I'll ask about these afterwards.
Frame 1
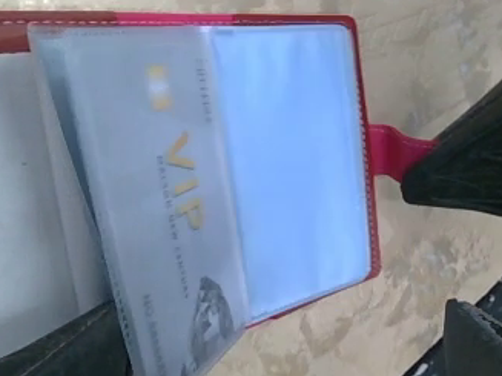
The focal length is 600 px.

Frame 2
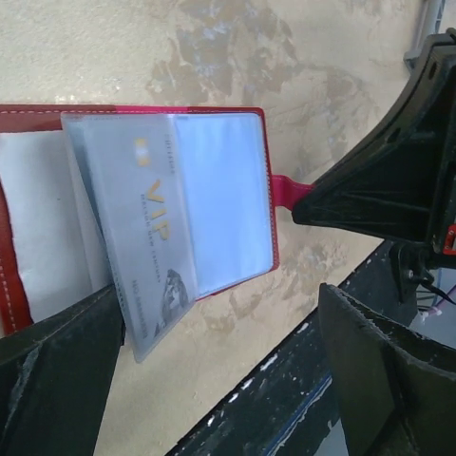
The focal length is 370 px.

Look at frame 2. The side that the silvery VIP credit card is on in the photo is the left.
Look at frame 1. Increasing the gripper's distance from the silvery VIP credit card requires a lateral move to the right.
